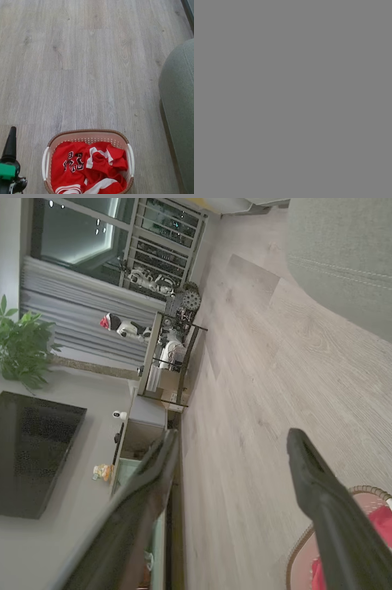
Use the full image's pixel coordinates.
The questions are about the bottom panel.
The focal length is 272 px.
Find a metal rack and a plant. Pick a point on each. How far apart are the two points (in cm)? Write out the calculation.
Metal rack: at (169, 350), depth ≈ 316.3 cm
Plant: at (16, 347), depth ≈ 306.1 cm
Offset across the image ≈ 174.1 cm
Depth offset = 316.3 - 306.1 = 10.2 cm
Total distance = sqrt(offset across the image^2 + depth offset^2) = sqrt(174.1^2 + 10.2^2) = 174.4 cm
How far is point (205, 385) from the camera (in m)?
2.059
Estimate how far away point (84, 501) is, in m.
2.006
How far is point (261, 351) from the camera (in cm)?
124.4
